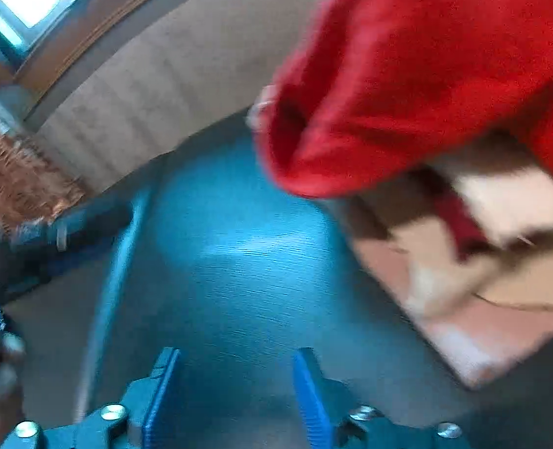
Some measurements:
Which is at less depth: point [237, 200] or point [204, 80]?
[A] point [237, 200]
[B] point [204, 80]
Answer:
A
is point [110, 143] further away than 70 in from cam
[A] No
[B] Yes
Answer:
A
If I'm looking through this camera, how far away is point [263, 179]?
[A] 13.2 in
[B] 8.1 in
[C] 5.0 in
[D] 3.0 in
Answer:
A
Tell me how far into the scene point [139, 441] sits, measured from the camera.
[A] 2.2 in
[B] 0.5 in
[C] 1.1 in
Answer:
A
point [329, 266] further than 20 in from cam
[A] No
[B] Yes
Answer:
A
